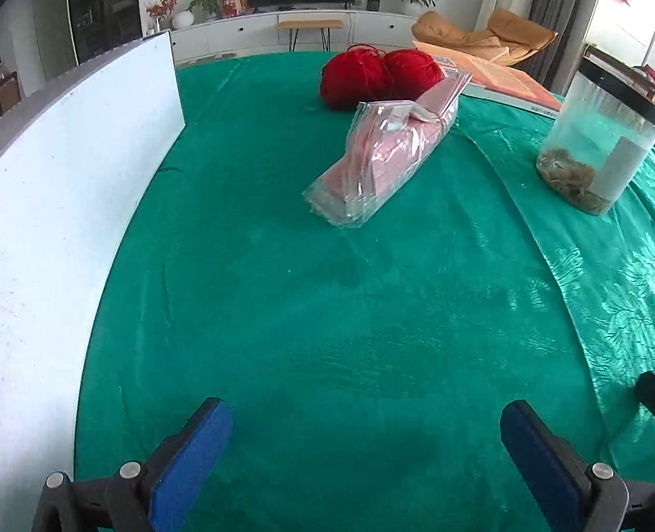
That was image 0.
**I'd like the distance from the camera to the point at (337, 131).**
Estimated at 0.235 m.

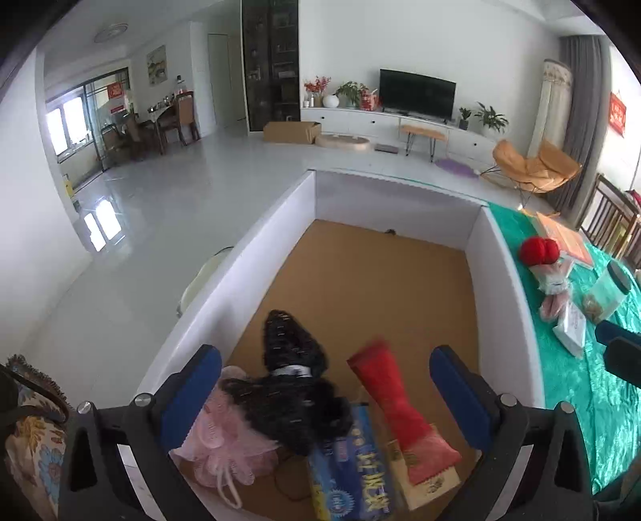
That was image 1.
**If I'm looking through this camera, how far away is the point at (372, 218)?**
Close to 0.414 m.

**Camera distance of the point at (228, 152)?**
Around 2.493 m.

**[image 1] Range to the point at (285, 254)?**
Looks like 0.366 m.

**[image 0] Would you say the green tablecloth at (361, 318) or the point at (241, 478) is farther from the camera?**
The green tablecloth at (361, 318) is more distant.

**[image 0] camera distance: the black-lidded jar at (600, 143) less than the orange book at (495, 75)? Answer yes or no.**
Yes.

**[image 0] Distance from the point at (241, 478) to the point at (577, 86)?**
They're about 0.310 m apart.

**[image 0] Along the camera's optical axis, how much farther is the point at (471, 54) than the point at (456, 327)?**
It's 1.191 m farther away.

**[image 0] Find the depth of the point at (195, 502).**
The point at (195, 502) sits about 0.085 m away.

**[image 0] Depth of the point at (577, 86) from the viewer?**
Approximately 0.154 m.

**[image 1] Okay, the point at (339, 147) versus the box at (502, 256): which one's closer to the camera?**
The box at (502, 256) is closer.

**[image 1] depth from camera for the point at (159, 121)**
It's 2.552 m away.

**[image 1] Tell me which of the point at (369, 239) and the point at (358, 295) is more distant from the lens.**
The point at (369, 239) is the farther one.

